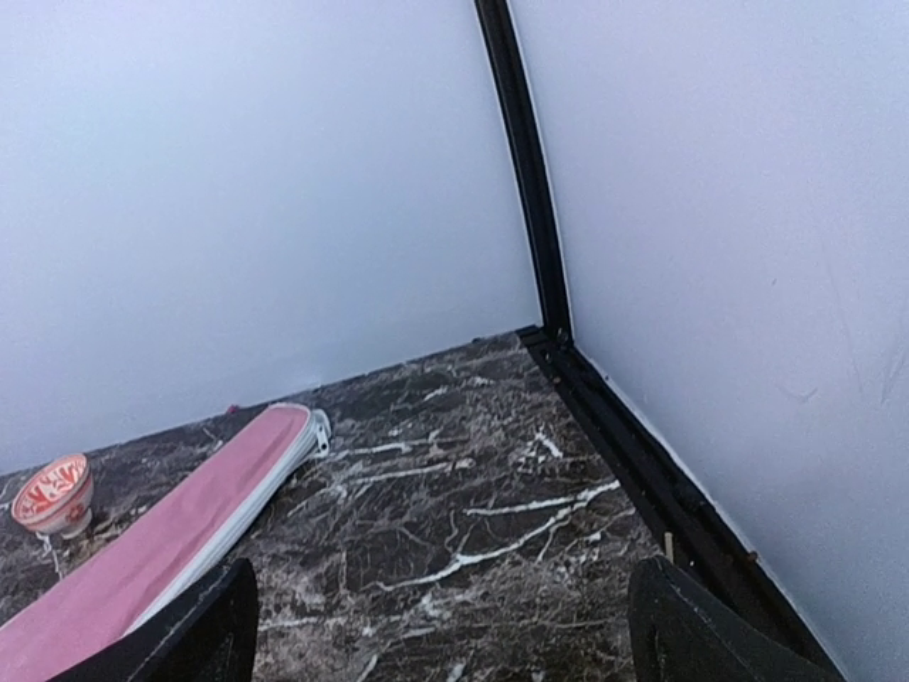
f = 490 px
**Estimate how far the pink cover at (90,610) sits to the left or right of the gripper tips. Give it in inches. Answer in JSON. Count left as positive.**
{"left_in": 11.3}

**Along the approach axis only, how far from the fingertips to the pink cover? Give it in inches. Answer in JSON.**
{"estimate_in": 3.9}

